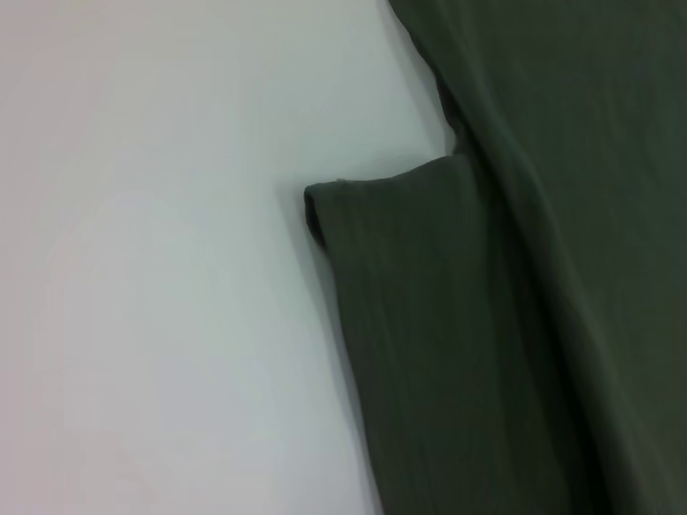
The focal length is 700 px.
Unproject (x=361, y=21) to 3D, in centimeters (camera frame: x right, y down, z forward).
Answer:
(0.8, -10.8, 32.4)

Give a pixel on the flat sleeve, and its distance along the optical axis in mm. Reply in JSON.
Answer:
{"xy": [406, 334], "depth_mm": 247}

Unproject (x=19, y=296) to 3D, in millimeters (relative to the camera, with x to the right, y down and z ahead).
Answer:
(-89, 11, 193)

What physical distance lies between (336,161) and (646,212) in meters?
0.169

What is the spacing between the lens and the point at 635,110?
39.4cm

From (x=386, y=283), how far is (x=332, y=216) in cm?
3.1

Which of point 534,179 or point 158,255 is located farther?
point 534,179

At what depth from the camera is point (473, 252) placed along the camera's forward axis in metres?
0.282

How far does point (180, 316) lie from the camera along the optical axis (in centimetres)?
21.1

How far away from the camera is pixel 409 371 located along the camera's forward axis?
0.785 ft

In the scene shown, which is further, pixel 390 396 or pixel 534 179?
pixel 534 179

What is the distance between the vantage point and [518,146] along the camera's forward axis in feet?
1.056

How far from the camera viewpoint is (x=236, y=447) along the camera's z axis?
0.653ft

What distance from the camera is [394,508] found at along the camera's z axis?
213 millimetres

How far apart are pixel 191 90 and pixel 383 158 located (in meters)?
0.079

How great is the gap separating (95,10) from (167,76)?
0.035 metres

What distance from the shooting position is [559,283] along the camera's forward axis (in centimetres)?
28.3

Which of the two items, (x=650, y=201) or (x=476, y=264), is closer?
(x=476, y=264)
